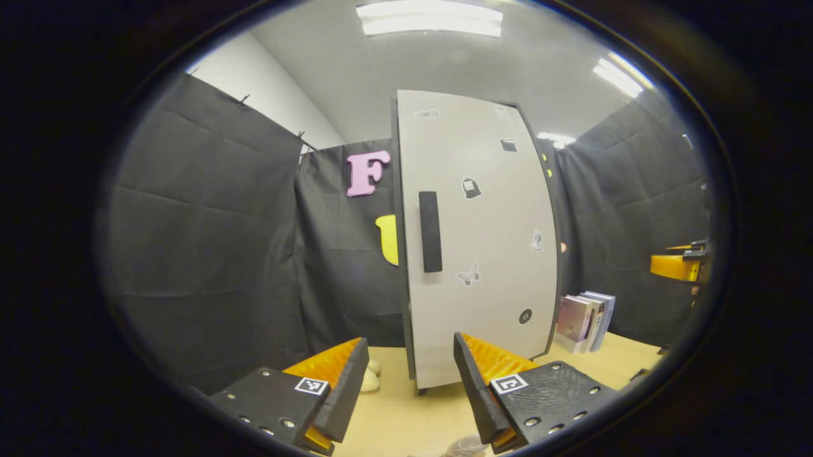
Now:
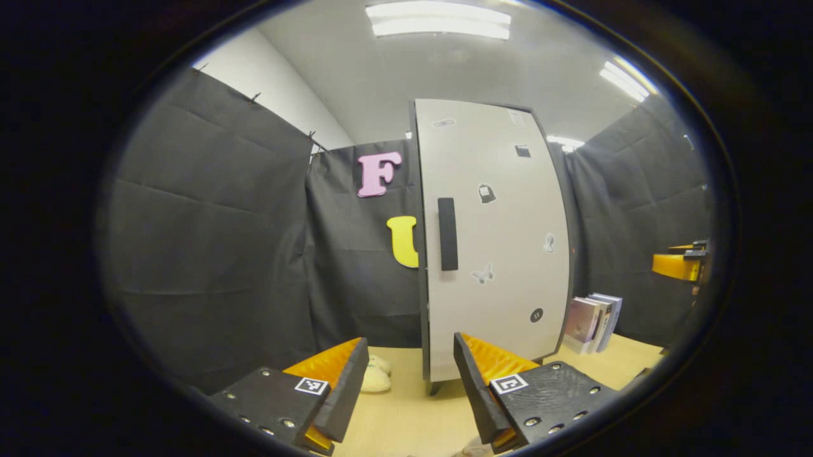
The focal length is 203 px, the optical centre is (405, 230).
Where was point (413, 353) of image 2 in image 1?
[402, 353]
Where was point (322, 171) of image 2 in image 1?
[311, 171]
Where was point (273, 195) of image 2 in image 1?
[262, 196]
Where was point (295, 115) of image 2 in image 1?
[284, 116]
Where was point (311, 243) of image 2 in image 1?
[301, 243]
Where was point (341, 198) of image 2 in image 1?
[330, 198]
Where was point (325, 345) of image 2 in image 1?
[318, 345]
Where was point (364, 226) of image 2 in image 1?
[354, 226]
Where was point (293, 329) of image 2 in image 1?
[285, 330]
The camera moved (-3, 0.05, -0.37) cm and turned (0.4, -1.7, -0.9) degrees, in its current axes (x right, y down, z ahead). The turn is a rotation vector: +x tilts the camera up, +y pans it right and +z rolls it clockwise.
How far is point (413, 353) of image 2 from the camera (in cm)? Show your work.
In image 1: (402, 353)
Lens distortion: too large to triangulate
Estimated depth ≈ 76.6 cm
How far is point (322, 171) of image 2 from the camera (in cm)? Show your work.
In image 1: (311, 171)
Lens distortion: too large to triangulate
Estimated depth ≈ 138.4 cm
